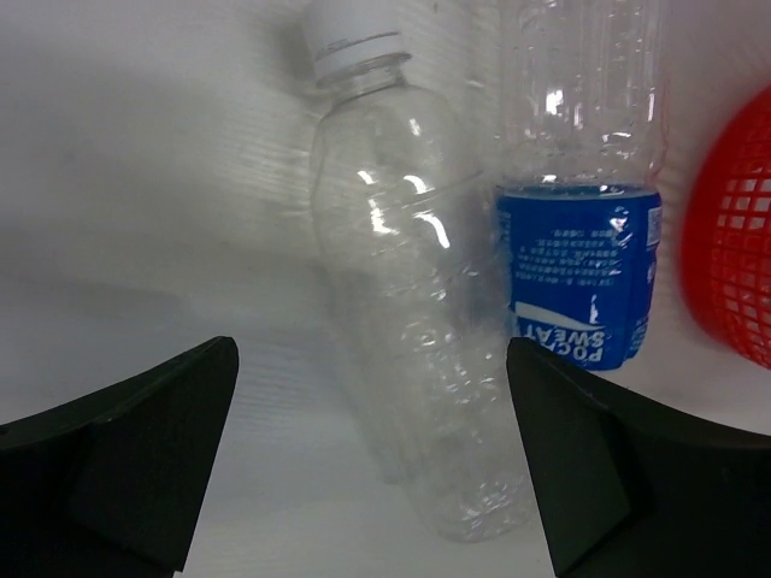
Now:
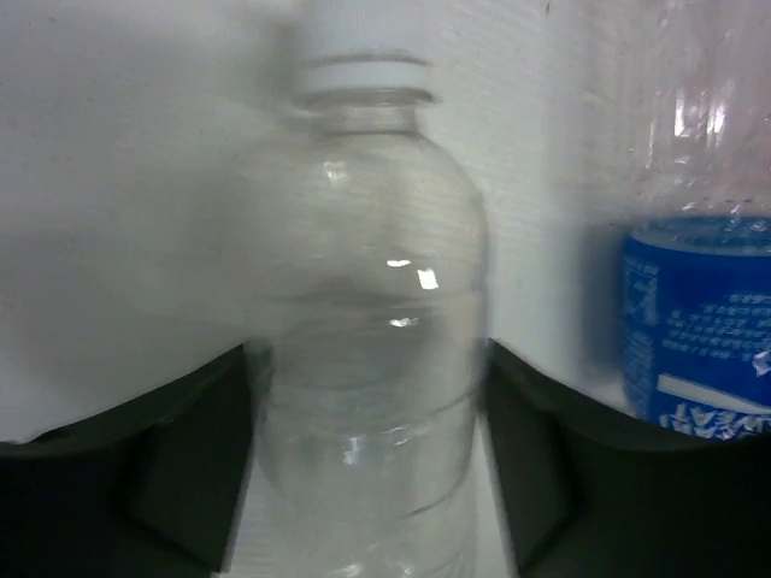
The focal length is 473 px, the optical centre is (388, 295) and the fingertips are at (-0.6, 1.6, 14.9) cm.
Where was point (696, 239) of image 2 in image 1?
[537, 190]
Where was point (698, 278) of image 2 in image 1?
[534, 219]
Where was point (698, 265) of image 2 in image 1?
[533, 208]
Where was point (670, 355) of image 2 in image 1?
[521, 284]
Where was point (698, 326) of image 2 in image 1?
[536, 258]
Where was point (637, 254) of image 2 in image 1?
[501, 205]
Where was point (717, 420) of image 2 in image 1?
[555, 337]
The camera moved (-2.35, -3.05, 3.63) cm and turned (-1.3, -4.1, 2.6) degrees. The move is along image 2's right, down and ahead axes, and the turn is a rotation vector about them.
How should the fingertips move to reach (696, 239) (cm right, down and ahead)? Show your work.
Match in image 1: (537, 190)
Lens distortion: small
With the camera's turn undone = (537, 190) rotated by (1.3, 4.1, -2.6) degrees = (571, 168)
Disparity in x = 571 − 696 = -125 px
Pixels from centre = 571 − 388 = 183 px
Depth = (focal length × move right − pixels from centre × move ahead) ÷ disparity = (473 × (-2.35) − 183 × 3.63) ÷ (-125) = (-1111.55 − 664.29) ÷ (-125) = -1775.84 ÷ (-125) = 14.2 cm
Right of the camera ≈ 9.4 cm
Down from the camera ≈ -1.7 cm
Offset = (right, down, depth) − fingertips = (9.4, -1.7, 14.2) − (-0.6, 1.6, 14.9) = (10.0, -3.3, -0.7) cm
Between the fingers? no
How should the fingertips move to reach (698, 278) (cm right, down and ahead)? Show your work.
Match in image 1: (534, 219)
Lens distortion: small
With the camera's turn undone = (534, 219) rotated by (1.3, 4.1, -2.6) degrees = (569, 198)
Disparity in x = 569 − 698 = -129 px
Pixels from centre = 569 − 388 = 181 px
Depth = (focal length × move right − pixels from centre × move ahead) ÷ disparity = (473 × (-2.35) − 181 × 3.63) ÷ (-129) = (-1111.55 − 657.03) ÷ (-129) = -1768.58 ÷ (-129) = 13.7 cm
Right of the camera = (x − centre x) × depth ÷ focal length = (698 − 388) × 13.7 ÷ 473 = 9.0 cm
Down from the camera = (y − centre y) × depth ÷ focal length = (278 − 295) × 13.7 ÷ 473 = -0.5 cm
Offset = (right, down, depth) − fingertips = (9.0, -0.5, 13.7) − (-0.6, 1.6, 14.9) = (9.6, -2.1, -1.2) cm
Between the fingers? no
